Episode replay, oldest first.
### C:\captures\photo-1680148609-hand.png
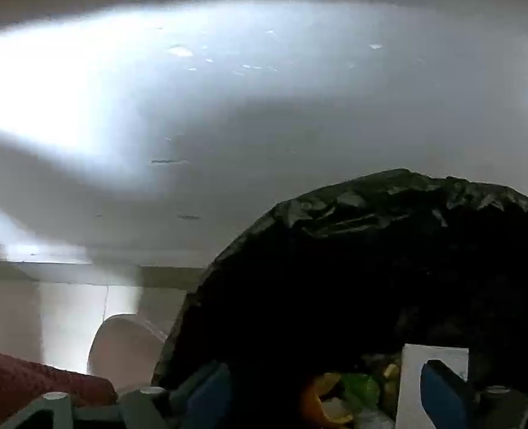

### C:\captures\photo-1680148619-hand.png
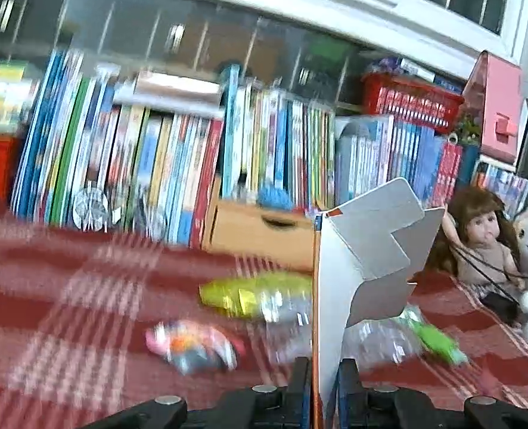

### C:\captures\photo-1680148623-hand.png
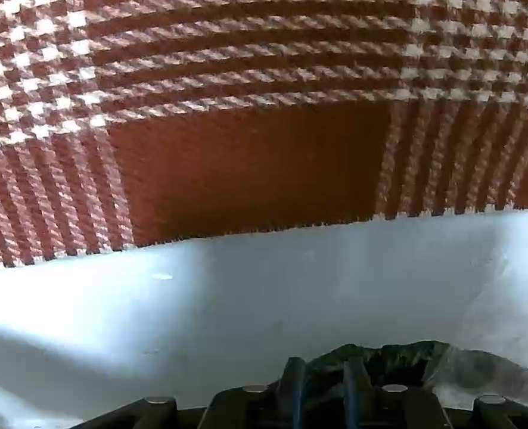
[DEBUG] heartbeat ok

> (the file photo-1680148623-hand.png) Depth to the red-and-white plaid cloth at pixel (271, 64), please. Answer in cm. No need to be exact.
16 centimetres, roughly.
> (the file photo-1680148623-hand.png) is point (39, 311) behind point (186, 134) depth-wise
Yes
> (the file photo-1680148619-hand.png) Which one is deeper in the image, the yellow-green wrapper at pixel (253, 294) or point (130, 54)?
Point (130, 54), by depth.
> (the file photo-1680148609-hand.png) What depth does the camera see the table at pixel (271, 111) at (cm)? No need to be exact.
30 centimetres or so.
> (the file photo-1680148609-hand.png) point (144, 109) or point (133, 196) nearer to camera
Point (144, 109) is closer.
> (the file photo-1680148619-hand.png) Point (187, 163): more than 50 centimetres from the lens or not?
Yes
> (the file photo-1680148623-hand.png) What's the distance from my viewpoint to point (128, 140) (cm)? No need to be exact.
Roughly 18 centimetres from the viewpoint.
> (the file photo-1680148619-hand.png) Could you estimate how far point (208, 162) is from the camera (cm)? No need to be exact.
Depth: 78 centimetres.
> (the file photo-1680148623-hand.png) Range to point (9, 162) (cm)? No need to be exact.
Roughly 18 centimetres.
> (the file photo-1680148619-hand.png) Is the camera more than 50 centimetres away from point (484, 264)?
Yes
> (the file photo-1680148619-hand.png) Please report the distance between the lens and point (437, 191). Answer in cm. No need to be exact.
88 centimetres or so.
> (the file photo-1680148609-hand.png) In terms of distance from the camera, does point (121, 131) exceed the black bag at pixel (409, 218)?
Yes
